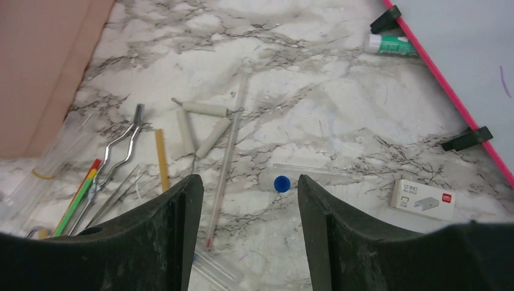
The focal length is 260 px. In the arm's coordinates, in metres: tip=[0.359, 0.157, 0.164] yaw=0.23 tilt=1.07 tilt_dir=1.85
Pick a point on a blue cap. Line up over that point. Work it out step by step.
Blue cap: pixel (282, 183)
Spot straight below the gripper: (267, 189)
Gap right in the image ~ 0.019 m
Gap up in the image ~ 0.002 m
Image right, in the arm's axes = (cos(yaw), sin(yaw)) = (cos(0.23), sin(0.23)) = (0.974, 0.228)
Image up, in the arm's axes = (-sin(yaw), cos(yaw)) = (-0.228, 0.974)
Move = gap right * image right + gap up * image up = 0.019 * (0.974, 0.228) + 0.002 * (-0.228, 0.974) = (0.018, 0.006) m
Goal = tip + move = (0.359, 0.157) + (0.018, 0.006) = (0.377, 0.163) m
Length of the move = sqrt(0.018**2 + 0.006**2) = 0.019 m
Lined up already (within 0.02 m)? 0.019 < 0.02, so yes
